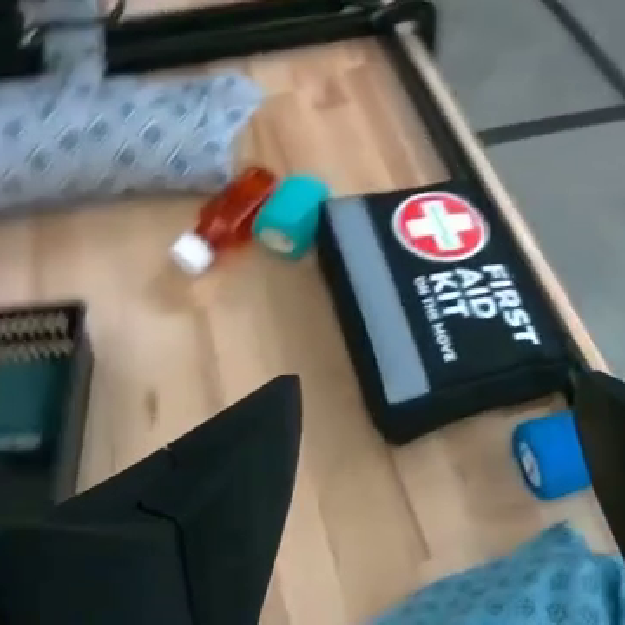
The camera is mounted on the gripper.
Input: From the camera's view, if a tape measure were pulled out from the blue roll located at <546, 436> to reach the gripper, which way would it extend, right or left?
Options: left | right
Output: left
Input: Compared with the left side of the image, does the right side show more or less of the blue roll?
Options: more | less
Output: more
Input: Suppose two grippers wait at opposite side edges of the image. Which one, right or left, has the longer reach to the grey patterned cloth located at <59, 138>?
Options: right | left
Output: right
